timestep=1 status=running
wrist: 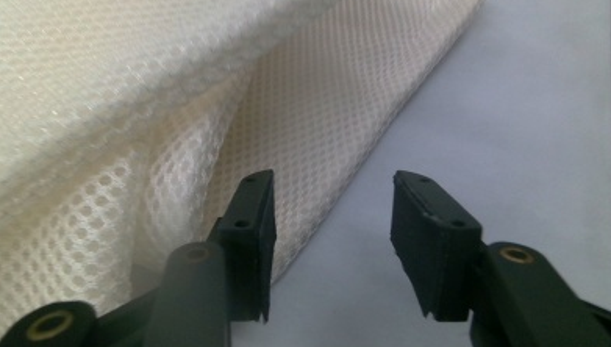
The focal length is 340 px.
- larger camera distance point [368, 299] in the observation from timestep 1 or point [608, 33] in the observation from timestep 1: point [608, 33] in the observation from timestep 1
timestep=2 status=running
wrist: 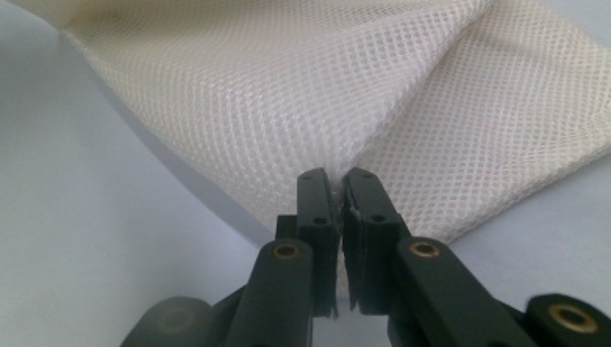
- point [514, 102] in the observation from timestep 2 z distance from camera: 19.4 cm
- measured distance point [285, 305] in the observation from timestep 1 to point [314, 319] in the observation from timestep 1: 1.2 cm
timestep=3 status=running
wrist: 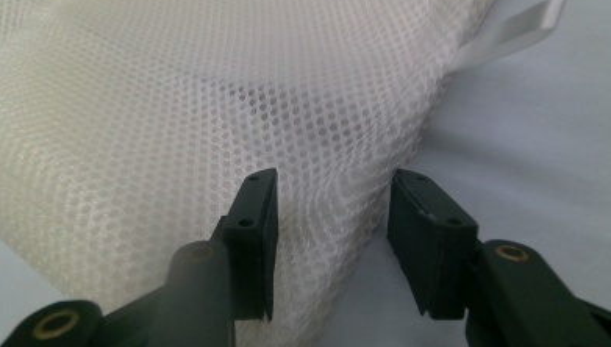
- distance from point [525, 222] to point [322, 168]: 7.1 cm
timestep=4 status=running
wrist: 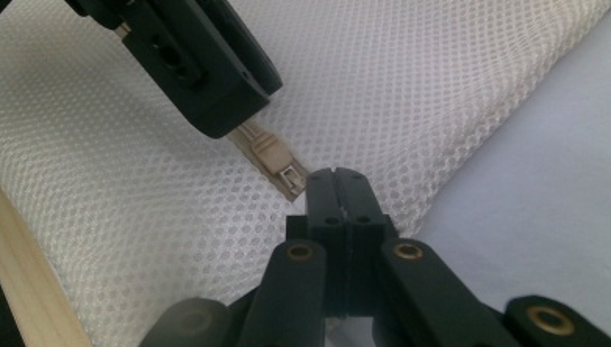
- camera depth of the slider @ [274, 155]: 11.4 cm
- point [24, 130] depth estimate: 14.5 cm
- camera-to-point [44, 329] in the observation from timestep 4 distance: 12.0 cm
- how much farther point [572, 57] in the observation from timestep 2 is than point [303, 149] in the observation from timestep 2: 8.3 cm
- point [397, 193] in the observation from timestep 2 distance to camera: 16.1 cm
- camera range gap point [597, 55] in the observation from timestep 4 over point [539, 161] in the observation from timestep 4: 2.4 cm
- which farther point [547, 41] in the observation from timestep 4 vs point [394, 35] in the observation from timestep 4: point [394, 35] in the observation from timestep 4
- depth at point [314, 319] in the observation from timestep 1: 12.1 cm
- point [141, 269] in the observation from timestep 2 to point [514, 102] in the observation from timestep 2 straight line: 21.3 cm
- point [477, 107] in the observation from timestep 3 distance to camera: 13.8 cm
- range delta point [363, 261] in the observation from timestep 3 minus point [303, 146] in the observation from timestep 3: -3.2 cm
